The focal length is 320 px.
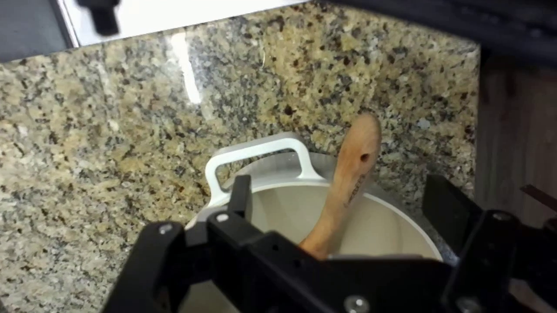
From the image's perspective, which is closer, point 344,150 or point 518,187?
point 344,150

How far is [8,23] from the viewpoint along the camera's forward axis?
35.7cm

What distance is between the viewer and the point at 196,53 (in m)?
0.308

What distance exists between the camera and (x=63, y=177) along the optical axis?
35.9 cm

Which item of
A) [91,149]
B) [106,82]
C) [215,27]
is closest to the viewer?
[215,27]

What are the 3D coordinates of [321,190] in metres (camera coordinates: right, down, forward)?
(0.043, 0.035, 0.335)

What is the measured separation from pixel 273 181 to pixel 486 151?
1.268 m

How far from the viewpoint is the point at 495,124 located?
1189 mm

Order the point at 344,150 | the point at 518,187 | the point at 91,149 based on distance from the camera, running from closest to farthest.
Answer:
the point at 344,150
the point at 91,149
the point at 518,187

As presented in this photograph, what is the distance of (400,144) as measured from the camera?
335 mm

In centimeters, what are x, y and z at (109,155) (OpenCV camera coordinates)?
(-18.6, -0.2, 34.8)

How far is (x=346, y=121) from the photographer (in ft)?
1.074

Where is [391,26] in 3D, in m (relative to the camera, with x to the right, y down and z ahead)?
(0.102, -0.121, 0.295)

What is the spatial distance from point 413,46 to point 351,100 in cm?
7.4

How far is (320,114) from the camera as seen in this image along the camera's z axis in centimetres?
32.5

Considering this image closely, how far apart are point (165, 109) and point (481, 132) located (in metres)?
1.237

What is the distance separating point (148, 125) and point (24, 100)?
12.7 cm

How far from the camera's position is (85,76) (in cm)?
31.8

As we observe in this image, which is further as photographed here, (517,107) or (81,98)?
(517,107)

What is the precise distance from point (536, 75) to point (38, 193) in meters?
1.432

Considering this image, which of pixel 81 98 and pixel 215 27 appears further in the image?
pixel 81 98

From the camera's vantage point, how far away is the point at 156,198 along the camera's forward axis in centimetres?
36.5

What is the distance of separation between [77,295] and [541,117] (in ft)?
4.826
